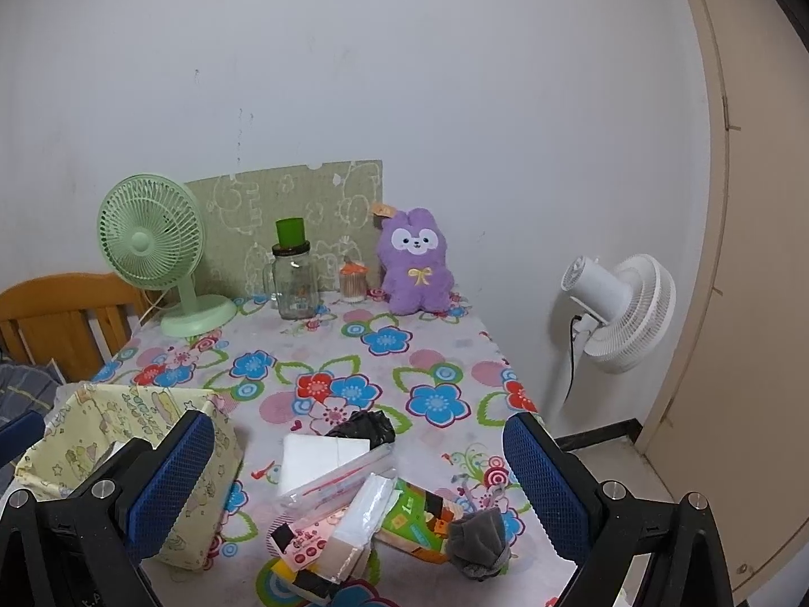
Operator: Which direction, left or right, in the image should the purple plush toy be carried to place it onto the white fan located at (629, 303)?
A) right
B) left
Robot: A) right
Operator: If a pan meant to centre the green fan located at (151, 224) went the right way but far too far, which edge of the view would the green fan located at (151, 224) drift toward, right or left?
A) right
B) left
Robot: A) right
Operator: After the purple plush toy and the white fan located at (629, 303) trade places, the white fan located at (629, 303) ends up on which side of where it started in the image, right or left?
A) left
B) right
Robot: A) left
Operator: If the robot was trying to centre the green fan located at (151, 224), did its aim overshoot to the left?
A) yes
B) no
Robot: B) no
